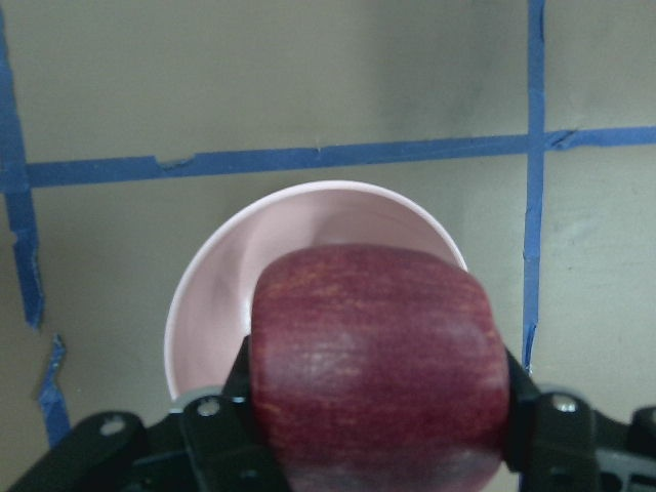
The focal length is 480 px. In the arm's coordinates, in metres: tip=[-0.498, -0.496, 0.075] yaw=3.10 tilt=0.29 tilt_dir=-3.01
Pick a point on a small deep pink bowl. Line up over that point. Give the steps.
Small deep pink bowl: at (320, 212)
Spot straight below the gripper: (370, 360)
Gap right in the image ≈ 0.000 m
Gap up in the image ≈ 0.043 m
Image right, in the arm's axes = (cos(yaw), sin(yaw)) = (cos(3.10), sin(3.10)) = (-0.999, 0.042)
Image up, in the arm's axes = (-sin(yaw), cos(yaw)) = (-0.042, -0.999)
Move = gap right × image right + gap up × image up = 0.000 × (-0.999, 0.042) + 0.043 × (-0.042, -0.999) = (-0.002, -0.043) m
Target = tip + move = (-0.498, -0.496) + (-0.002, -0.043) = (-0.500, -0.539) m
Length of the move = √((-0.002)² + (-0.043)²) = 0.043 m
Lined up already (within 0.02 m)? 0.043 ≥ 0.02, so no
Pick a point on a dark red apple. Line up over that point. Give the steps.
Dark red apple: at (379, 364)
Spot straight below the gripper: (370, 360)
Gap right in the image ≈ -0.012 m
Gap up in the image ≈ 0.019 m
Image right, in the arm's axes = (cos(yaw), sin(yaw)) = (cos(3.10), sin(3.10)) = (-0.999, 0.042)
Image up, in the arm's axes = (-sin(yaw), cos(yaw)) = (-0.042, -0.999)
Move = gap right × image right + gap up × image up = -0.012 × (-0.999, 0.042) + 0.019 × (-0.042, -0.999) = (0.011, -0.019) m
Target = tip + move = (-0.498, -0.496) + (0.011, -0.019) = (-0.487, -0.515) m
Length of the move = √(0.011² + (-0.019)²) = 0.022 m
Lined up already (within 0.02 m)? 0.022 ≥ 0.02, so no
